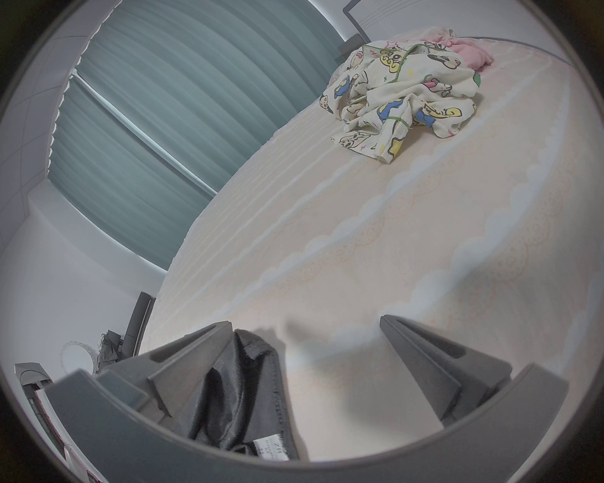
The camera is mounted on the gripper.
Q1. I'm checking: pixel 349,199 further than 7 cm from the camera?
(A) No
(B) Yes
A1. (B) Yes

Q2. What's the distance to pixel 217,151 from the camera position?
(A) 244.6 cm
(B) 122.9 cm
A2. (B) 122.9 cm

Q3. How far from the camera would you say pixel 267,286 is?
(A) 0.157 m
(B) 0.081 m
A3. (A) 0.157 m

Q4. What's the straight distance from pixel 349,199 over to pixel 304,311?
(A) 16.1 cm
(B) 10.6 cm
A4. (B) 10.6 cm

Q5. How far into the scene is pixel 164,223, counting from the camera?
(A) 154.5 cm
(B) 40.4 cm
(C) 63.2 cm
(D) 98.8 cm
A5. (A) 154.5 cm

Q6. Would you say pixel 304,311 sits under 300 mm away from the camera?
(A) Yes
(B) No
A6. (A) Yes

